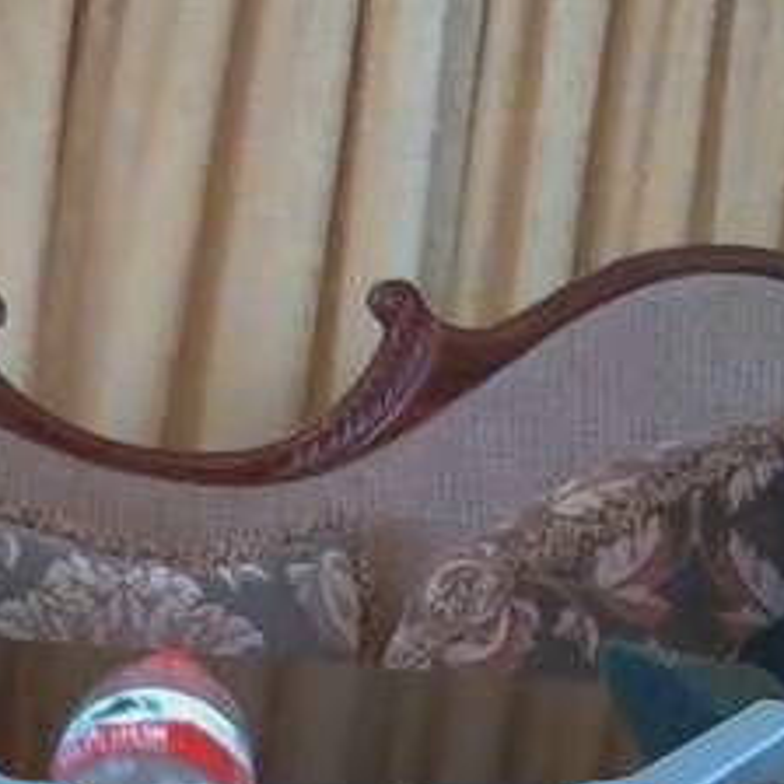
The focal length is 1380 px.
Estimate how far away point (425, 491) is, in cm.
185.1
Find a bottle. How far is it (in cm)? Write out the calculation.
Location: (152, 726)
Edge pixels: (68, 719), (243, 719)
Size in pixels = 243 - 68 = 175 px
Real size ~ 5.5 cm
Distance from the camera = focal length * real size / size in pixels = 1380 * 5.5 / 175 = 43.4 cm
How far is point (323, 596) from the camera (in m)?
1.66
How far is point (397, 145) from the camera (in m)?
2.36
